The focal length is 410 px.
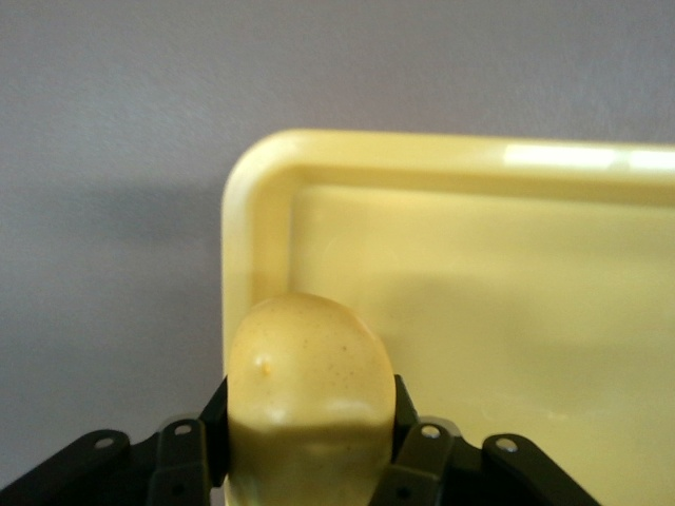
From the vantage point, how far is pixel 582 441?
0.209 meters

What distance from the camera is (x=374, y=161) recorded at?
18.5cm

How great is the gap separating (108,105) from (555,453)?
0.301m

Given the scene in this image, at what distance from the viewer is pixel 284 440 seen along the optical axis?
118mm

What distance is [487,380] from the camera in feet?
0.697

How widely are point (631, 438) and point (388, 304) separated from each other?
0.139 meters

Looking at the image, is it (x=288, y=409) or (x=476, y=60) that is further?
(x=476, y=60)

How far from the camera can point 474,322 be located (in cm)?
20.8

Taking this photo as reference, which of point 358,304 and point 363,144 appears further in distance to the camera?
point 358,304

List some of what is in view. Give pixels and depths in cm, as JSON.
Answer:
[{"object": "potato", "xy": [306, 380], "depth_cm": 12.2}]

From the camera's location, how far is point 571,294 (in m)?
0.197

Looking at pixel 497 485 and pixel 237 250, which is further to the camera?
pixel 237 250

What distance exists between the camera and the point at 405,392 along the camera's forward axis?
141 millimetres

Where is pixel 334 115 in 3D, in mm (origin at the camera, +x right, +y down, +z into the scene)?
(-3, -69, 198)

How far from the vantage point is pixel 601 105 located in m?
0.179

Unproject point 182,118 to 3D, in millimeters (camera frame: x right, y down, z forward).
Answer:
(-82, -72, 211)

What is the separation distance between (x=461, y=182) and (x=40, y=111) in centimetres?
23.0

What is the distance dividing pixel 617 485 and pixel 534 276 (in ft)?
0.391
